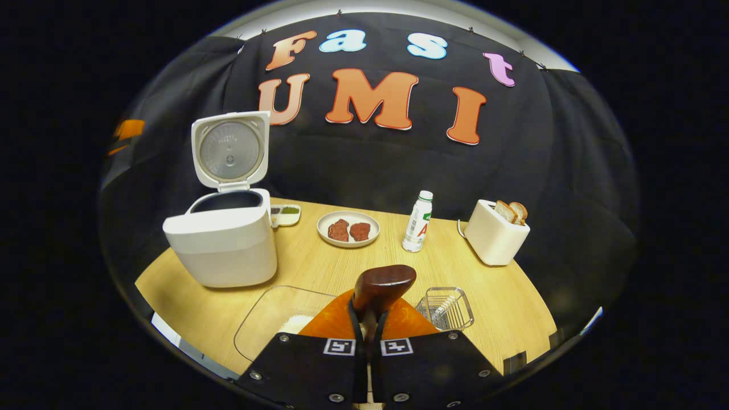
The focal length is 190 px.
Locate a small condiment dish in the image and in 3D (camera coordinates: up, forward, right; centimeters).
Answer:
(286, 213), at (-1.8, 65.6, -30.4)

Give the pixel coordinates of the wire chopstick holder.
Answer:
(445, 308)

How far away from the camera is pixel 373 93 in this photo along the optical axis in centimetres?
61.4

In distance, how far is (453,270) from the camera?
424 millimetres

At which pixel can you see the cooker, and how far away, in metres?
[225, 239], 0.233 metres

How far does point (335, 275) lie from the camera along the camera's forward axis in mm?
394

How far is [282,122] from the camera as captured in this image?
2.322ft

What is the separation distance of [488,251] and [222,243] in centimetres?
62.6

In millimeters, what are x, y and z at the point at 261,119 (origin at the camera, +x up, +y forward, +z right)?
(258, 355, -264)

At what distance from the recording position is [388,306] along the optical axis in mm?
91

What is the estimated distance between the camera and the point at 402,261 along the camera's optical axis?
0.46 m

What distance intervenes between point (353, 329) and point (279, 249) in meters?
0.46

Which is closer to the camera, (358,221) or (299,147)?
(358,221)

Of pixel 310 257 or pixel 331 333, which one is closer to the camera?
pixel 331 333

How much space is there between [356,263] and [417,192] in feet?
1.60

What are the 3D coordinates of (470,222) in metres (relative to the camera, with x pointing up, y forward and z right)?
(-0.056, 0.581, 0.376)

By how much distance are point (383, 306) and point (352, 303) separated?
0.02 meters

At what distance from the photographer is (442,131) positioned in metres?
0.65

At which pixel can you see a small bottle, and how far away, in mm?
(418, 222), 471 mm

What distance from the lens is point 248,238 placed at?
260mm

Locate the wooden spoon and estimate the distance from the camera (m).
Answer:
[384,282], 0.082 m

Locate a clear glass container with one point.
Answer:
[273, 319]

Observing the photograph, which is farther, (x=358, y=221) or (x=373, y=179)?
(x=373, y=179)
